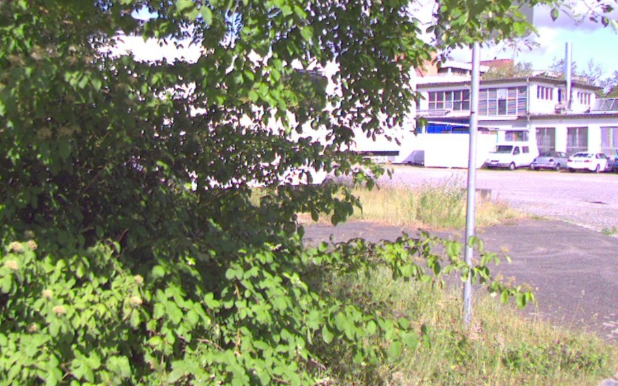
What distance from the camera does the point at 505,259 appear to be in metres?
9.31

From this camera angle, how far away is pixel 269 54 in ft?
8.19

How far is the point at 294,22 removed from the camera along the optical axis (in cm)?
248

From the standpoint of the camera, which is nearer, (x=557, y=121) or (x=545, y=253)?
(x=545, y=253)

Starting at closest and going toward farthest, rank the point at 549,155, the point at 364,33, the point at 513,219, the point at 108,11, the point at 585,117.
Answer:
the point at 364,33, the point at 108,11, the point at 513,219, the point at 549,155, the point at 585,117

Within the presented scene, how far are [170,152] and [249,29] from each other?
5.92 feet

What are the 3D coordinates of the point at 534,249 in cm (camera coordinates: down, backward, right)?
(74, -1035, 307)

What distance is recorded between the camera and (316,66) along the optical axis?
2590 mm

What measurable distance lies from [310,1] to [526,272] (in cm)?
643

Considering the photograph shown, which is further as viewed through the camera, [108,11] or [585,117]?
[585,117]

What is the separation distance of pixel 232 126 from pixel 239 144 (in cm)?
122

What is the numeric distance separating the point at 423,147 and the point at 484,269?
55.6m

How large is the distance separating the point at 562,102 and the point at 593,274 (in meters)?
58.3

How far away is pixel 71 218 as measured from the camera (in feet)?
11.6

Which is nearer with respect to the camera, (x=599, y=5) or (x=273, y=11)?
(x=273, y=11)

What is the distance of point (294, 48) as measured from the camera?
8.11 feet

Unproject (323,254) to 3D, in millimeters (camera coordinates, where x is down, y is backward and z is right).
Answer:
(663, -7877, 125)

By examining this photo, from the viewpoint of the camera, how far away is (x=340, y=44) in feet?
9.69

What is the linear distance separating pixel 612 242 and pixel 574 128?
1959 inches

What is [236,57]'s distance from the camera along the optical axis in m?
2.36

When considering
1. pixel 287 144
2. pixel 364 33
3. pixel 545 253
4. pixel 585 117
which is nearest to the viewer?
pixel 364 33

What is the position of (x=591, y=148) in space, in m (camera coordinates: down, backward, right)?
(-3.05, -51.01, 18.94)

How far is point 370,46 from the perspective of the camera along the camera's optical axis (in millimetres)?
3044
